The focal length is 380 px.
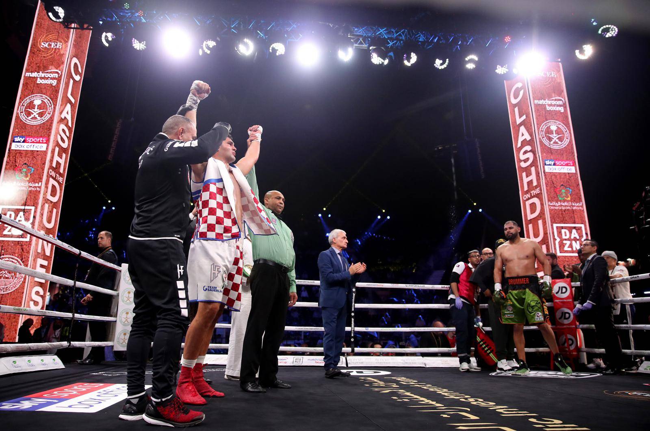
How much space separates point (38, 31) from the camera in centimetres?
656

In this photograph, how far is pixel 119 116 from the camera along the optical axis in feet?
32.7

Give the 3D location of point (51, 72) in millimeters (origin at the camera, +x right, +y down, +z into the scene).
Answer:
(-4576, -2392, 6410)

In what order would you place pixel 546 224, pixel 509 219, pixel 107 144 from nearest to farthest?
pixel 546 224
pixel 107 144
pixel 509 219

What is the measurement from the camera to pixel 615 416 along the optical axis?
1.74 meters

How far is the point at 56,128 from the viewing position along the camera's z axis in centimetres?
619

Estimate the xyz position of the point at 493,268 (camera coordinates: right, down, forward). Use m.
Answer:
(2.05, 0.65, 4.65)

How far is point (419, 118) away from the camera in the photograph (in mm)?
12484

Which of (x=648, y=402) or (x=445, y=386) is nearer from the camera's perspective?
(x=648, y=402)

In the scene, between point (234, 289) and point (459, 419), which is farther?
point (234, 289)

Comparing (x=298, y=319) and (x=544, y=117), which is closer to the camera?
(x=544, y=117)

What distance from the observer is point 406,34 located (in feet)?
23.1

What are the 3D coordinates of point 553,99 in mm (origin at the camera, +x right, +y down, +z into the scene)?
(4164, -2110, 6984)

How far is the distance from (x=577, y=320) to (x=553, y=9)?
5073mm

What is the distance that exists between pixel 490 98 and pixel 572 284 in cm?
730

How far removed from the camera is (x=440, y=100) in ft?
36.7

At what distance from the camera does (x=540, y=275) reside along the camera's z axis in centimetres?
562

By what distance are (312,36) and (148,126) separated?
6.72 meters

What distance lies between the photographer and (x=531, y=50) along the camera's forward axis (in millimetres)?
6934

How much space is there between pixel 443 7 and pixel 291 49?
2.77 metres

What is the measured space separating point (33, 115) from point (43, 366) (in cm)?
483

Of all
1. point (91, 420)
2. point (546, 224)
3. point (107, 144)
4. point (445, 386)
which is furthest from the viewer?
point (107, 144)

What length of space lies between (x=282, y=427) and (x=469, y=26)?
730 cm
